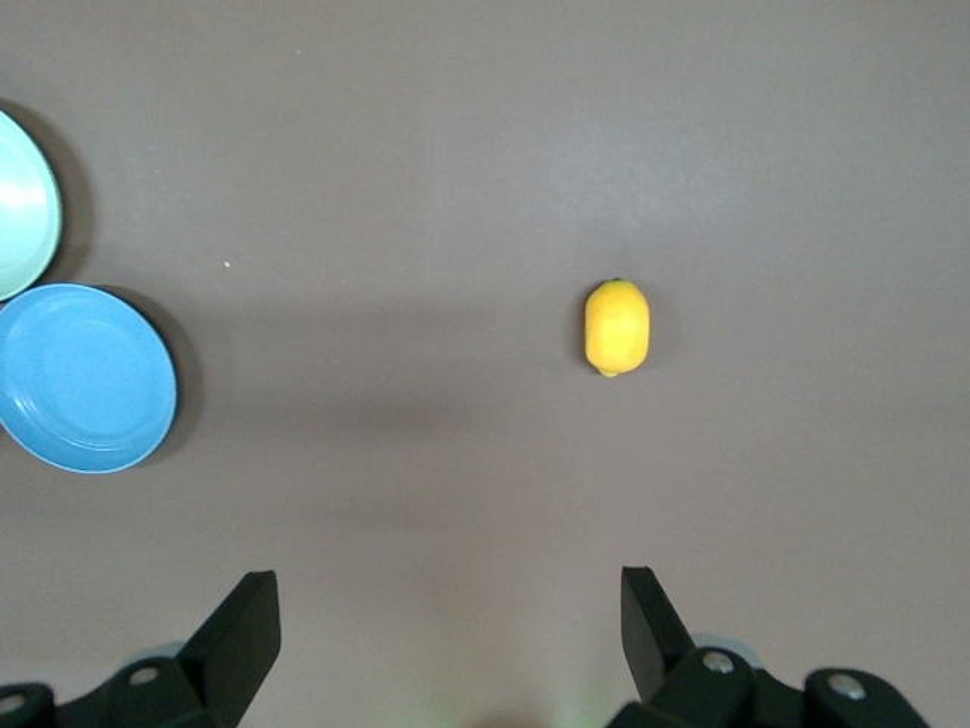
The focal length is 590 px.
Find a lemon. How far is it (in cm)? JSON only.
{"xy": [617, 310], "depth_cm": 51.9}
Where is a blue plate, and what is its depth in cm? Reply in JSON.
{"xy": [85, 367], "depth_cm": 59.4}
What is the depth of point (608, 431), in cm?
59.9
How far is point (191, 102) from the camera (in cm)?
54.4
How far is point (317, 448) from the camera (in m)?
0.615
